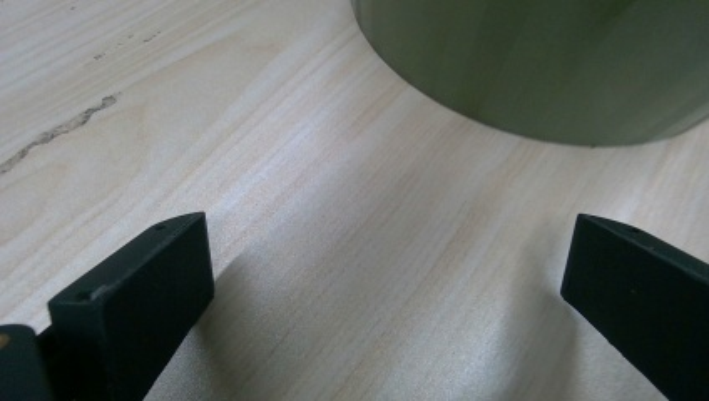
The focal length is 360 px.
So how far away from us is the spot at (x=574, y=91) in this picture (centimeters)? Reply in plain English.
10.1 centimeters.

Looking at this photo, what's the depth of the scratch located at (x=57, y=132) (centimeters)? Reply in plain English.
The scratch located at (x=57, y=132) sits about 12.1 centimeters away.

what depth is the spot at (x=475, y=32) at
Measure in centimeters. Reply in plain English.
9.9 centimeters, roughly.

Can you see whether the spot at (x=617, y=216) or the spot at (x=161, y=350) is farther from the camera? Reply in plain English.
The farther one is the spot at (x=617, y=216).

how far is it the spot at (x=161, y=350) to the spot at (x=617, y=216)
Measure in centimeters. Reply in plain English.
~12.9 centimeters

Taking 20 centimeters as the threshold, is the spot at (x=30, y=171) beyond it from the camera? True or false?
False.

